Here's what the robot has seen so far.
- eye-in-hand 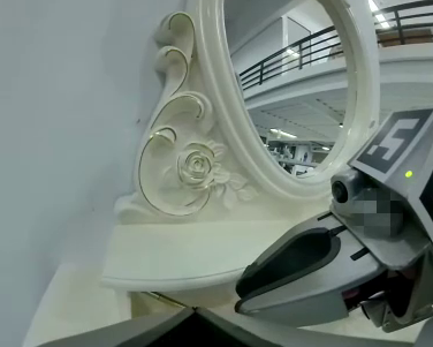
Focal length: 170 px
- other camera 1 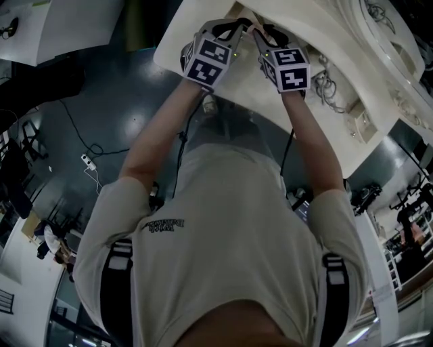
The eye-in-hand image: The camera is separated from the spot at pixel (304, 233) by 14.2 cm.
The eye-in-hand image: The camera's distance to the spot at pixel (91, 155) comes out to 23.3 cm.
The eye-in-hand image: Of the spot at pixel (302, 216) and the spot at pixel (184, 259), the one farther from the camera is the spot at pixel (302, 216).
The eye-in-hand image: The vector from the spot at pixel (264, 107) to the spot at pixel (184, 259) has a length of 462.7 cm.
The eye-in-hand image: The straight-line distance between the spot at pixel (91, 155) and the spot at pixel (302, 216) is 44.0 cm.
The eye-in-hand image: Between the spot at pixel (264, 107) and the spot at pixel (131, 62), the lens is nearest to the spot at pixel (131, 62).
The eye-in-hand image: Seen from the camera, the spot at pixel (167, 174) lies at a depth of 25.2 cm.
